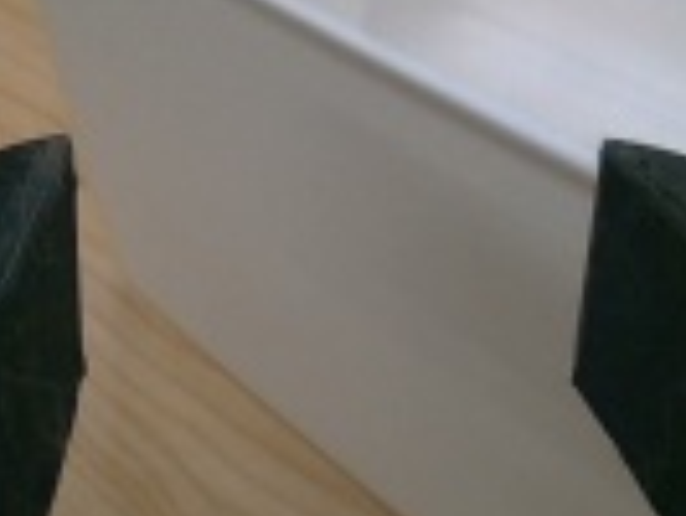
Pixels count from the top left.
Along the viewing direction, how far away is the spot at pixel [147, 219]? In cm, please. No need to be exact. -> Roughly 26 cm from the viewpoint.
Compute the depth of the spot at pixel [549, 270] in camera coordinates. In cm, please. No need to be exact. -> 16 cm or so.
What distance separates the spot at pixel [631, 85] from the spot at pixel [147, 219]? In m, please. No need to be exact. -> That's roughly 0.17 m.
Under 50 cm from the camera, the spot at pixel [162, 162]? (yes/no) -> Yes.
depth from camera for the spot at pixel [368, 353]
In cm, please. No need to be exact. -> That's 22 cm.
